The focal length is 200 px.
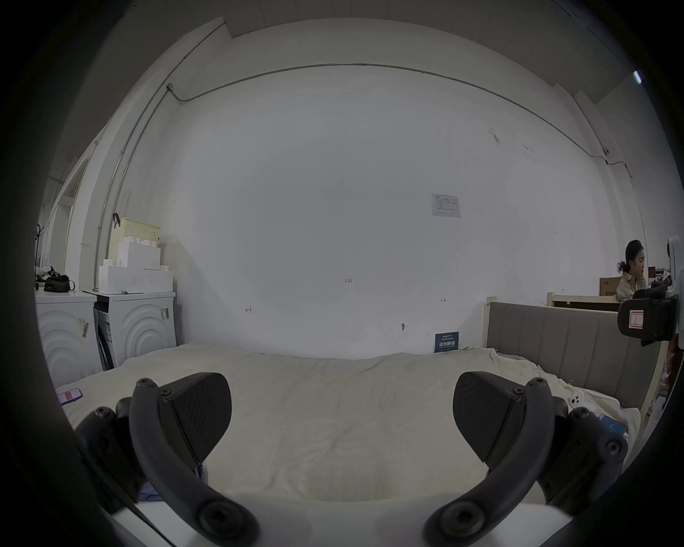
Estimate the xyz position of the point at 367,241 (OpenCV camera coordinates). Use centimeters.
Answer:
(15.3, -20.0, 121.6)

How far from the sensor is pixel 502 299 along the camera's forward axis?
3.804 ft

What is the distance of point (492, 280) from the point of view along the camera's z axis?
3.844ft

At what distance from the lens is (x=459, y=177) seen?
1.220 m

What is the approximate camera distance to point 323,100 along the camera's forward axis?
130.2 centimetres

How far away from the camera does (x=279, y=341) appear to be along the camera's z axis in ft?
3.893

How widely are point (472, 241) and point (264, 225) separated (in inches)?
55.54

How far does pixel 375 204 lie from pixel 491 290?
3.294 ft

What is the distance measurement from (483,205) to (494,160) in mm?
529

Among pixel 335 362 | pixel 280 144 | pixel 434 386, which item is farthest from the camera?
pixel 280 144

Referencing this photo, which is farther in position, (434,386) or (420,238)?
(420,238)

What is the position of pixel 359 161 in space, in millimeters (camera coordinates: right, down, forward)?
(117, -776, 1249)

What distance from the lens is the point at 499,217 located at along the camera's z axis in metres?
1.193

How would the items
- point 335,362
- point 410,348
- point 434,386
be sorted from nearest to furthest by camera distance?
point 434,386, point 335,362, point 410,348

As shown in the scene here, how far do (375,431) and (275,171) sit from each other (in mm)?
1533

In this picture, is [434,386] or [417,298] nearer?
[434,386]

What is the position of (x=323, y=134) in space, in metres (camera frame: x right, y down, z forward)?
(-0.144, -1.045, 1.272)

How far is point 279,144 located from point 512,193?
6.261ft

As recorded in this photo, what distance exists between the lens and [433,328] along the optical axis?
1.172 meters

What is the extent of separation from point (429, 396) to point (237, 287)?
4.049ft

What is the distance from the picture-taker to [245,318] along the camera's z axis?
120.2 centimetres

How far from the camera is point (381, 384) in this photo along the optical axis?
0.763 m
